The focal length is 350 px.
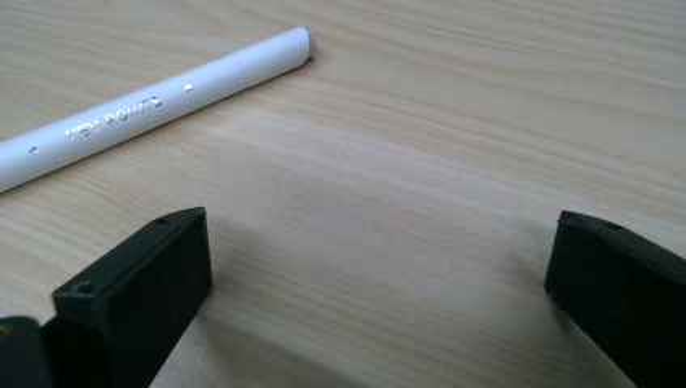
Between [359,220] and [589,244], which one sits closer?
[589,244]

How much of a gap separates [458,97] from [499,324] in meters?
0.078

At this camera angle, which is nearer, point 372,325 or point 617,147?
point 372,325

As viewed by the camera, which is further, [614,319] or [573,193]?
[573,193]

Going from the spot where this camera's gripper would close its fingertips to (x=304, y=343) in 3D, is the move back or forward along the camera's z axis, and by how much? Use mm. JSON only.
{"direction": "back", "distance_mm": 23}

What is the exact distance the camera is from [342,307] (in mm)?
94

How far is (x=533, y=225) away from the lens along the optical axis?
0.105m

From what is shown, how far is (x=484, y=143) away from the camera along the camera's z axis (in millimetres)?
119

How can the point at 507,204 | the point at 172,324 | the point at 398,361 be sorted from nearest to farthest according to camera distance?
1. the point at 172,324
2. the point at 398,361
3. the point at 507,204

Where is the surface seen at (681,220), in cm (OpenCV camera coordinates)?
(10.2, 0.8, 10.5)

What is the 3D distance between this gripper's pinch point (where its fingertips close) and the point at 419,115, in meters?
0.041

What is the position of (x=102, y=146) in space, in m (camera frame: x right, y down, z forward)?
(-0.078, -0.015, 0.113)

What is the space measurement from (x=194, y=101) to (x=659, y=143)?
0.519ft

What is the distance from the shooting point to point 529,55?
0.454 ft

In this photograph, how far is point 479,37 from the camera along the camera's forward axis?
0.143 meters

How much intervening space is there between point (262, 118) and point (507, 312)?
0.097 meters

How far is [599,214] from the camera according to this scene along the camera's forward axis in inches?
4.19

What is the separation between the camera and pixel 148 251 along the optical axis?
6.0 cm

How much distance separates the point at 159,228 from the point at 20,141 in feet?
0.243

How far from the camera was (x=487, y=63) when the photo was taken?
5.36 inches

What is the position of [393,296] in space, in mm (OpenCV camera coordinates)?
(14, 28, 95)

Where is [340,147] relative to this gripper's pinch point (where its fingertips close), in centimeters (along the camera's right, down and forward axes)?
(-0.9, -2.2, 0.6)

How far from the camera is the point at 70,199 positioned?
0.109 m

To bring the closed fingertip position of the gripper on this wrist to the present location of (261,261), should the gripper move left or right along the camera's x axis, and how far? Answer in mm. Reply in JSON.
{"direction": "left", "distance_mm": 32}

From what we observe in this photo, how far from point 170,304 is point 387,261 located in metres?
0.057

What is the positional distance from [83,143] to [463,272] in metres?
0.122

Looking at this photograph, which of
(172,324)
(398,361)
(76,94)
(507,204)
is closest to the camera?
(172,324)
